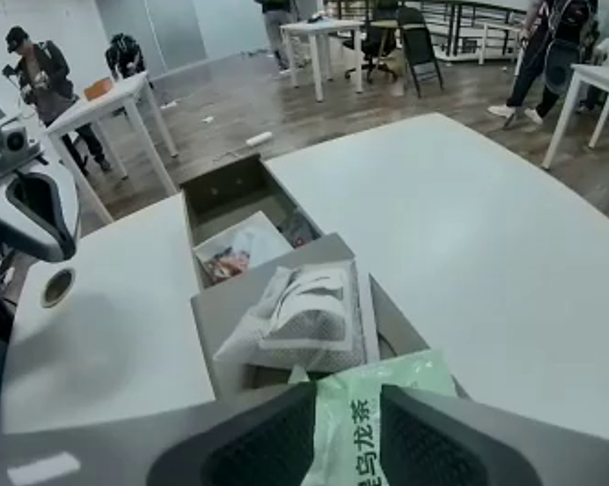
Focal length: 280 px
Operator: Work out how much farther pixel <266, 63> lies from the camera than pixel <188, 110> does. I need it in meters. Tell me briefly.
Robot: Pixel <266, 63> sits 1.26 m further back.
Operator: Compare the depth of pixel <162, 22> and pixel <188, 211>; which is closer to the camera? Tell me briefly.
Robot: Closer: pixel <188, 211>
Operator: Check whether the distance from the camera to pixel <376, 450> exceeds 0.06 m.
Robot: Yes.
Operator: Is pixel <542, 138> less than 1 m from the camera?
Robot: No.
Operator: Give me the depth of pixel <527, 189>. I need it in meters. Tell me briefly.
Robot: 0.31 m from the camera.
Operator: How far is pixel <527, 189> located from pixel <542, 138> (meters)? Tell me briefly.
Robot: ~2.49 m
